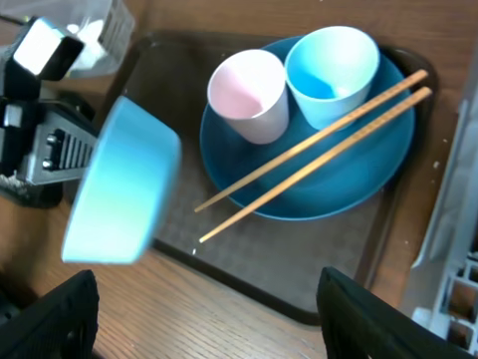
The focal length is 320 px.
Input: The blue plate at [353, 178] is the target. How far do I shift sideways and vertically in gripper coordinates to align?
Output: Right: 14.8cm, down: 6.0cm.
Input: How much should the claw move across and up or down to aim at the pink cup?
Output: Right: 4.7cm, up: 1.7cm.
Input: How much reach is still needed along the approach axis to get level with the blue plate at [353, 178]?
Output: Approximately 21.7cm.
